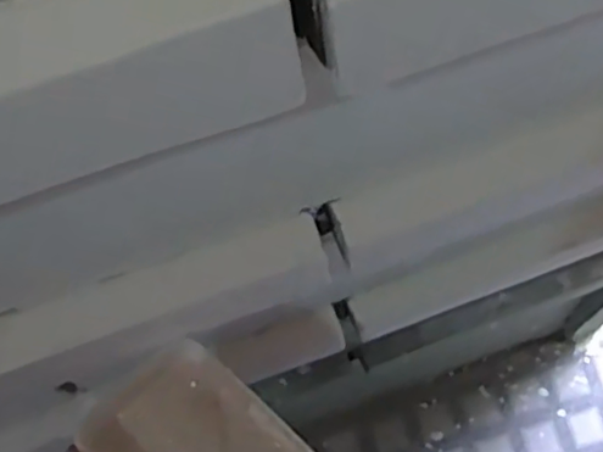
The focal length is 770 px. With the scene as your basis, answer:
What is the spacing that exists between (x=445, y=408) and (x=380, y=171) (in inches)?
43.43

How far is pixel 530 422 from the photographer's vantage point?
1.53m

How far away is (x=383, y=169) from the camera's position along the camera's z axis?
0.55 m

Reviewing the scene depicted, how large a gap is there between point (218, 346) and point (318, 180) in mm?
305

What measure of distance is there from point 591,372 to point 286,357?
964mm

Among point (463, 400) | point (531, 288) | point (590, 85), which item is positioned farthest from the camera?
point (463, 400)

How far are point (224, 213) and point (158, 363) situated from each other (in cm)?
12.9

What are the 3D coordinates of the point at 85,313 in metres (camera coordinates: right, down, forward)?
(-0.148, 0.061, 0.545)

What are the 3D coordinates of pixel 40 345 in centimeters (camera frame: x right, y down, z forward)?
(-17.7, 8.2, 53.8)

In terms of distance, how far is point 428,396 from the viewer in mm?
1551

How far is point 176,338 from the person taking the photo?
589 mm

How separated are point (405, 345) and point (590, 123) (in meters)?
0.59

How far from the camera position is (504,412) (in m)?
1.54

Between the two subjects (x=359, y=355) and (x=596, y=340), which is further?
(x=596, y=340)

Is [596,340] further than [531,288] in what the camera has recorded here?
Yes

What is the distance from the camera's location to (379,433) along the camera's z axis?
60.24 inches

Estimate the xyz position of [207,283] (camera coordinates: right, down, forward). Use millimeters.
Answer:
(-68, 42, 570)

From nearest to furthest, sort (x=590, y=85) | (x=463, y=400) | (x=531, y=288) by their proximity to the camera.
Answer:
1. (x=590, y=85)
2. (x=531, y=288)
3. (x=463, y=400)

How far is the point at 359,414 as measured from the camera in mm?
1534

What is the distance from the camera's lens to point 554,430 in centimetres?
152.5

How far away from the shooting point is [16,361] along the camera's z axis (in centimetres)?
53.6

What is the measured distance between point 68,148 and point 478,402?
1.35 meters

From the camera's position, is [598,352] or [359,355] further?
[598,352]
